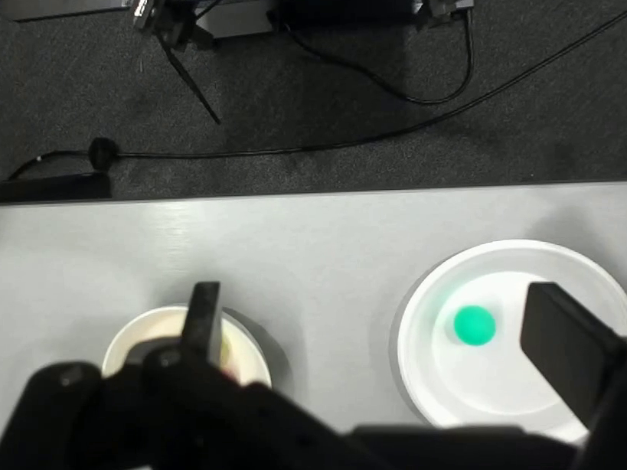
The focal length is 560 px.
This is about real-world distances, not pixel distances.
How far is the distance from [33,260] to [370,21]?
912 mm

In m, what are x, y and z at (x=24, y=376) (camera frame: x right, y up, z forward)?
(-0.349, -0.172, 0.651)

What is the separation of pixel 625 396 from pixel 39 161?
1.49m

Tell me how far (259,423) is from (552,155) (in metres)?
1.31

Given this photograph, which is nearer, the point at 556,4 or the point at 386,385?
the point at 386,385

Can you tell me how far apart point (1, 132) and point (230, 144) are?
60.0 cm

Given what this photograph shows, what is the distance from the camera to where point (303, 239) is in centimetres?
58.8

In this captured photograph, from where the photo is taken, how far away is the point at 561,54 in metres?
1.23

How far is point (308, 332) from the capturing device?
2.001ft

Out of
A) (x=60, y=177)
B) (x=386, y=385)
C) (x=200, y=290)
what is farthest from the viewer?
(x=60, y=177)

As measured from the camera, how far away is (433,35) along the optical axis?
1.24 m

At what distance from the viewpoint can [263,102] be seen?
4.244 feet

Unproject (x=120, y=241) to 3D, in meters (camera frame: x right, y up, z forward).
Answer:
(-0.214, -0.007, 0.605)

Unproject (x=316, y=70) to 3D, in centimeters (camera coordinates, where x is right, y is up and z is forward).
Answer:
(0.5, 37.1, 127.2)

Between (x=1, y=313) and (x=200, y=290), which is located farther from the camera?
(x=1, y=313)

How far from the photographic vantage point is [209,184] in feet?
4.40

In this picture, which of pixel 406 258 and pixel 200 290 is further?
pixel 406 258

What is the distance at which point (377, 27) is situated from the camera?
4.079 feet

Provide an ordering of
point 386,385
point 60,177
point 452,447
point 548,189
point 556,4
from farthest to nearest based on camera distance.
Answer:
point 60,177 → point 556,4 → point 386,385 → point 548,189 → point 452,447

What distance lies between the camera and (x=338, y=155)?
1.30 m

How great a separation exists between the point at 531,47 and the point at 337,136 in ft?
1.45

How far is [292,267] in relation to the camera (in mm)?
595

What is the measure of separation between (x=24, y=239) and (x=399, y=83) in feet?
2.94
